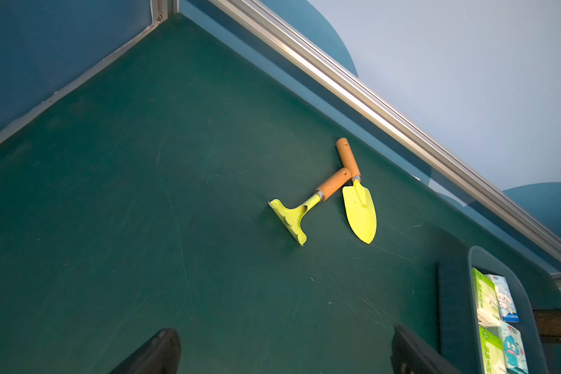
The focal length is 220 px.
<question>How is the green packet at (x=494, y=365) positioned relative to the camera? Give its x, y, z in centimeters, where the axes are x right, y down, z forward.</question>
<answer>[29.4, 21.4, 30.2]</answer>
<question>State the position of the yellow-green shovel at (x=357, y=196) relative to the fingertips of the gripper as x, y, z values in centimeters, with the camera axes being x right, y down, z forward.</question>
<answer>[11.9, -6.1, 26.6]</answer>
